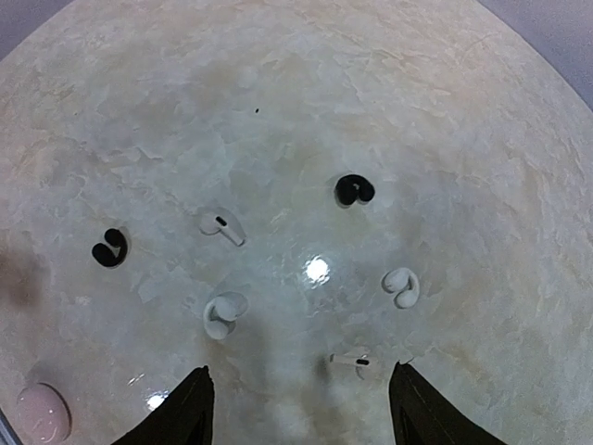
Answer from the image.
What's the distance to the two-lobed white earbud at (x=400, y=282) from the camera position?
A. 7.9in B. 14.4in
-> A
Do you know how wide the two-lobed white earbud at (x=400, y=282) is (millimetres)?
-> 18mm
